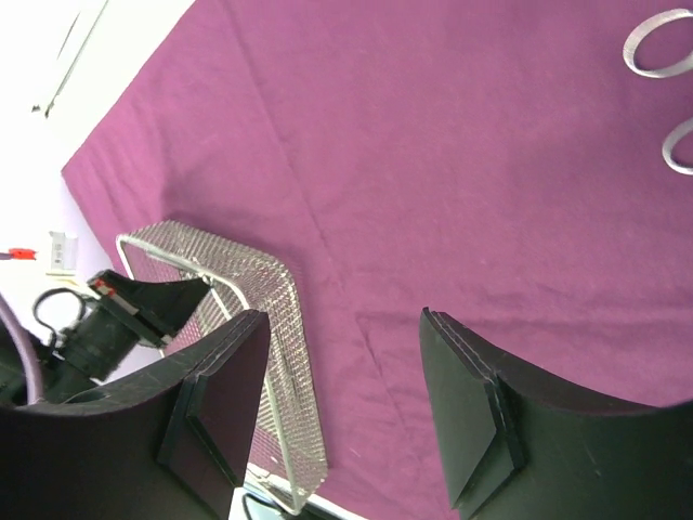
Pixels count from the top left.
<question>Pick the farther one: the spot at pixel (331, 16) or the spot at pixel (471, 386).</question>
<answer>The spot at pixel (331, 16).</answer>
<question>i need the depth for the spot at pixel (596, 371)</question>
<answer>26.1 cm.</answer>
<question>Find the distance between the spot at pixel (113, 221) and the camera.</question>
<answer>67.7 cm.</answer>
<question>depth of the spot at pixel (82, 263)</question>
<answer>77.4 cm.</answer>
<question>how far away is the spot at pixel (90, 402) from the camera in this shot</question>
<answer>6.6 cm.</answer>
